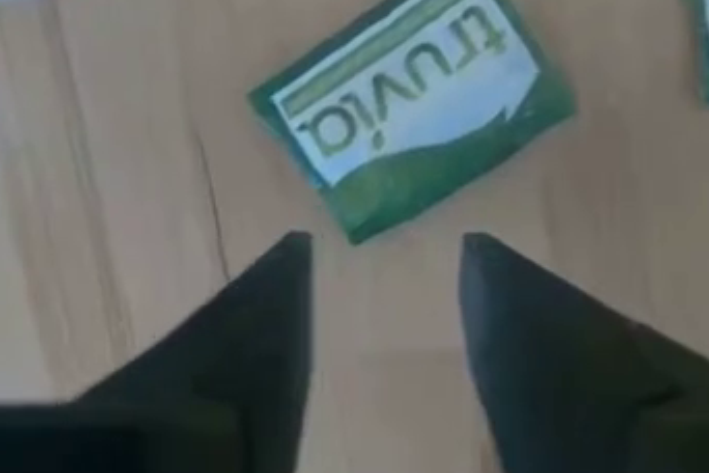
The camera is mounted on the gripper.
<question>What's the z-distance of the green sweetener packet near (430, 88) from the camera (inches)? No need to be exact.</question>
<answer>5</answer>
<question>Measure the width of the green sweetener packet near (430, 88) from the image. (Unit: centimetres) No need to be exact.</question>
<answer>5</answer>
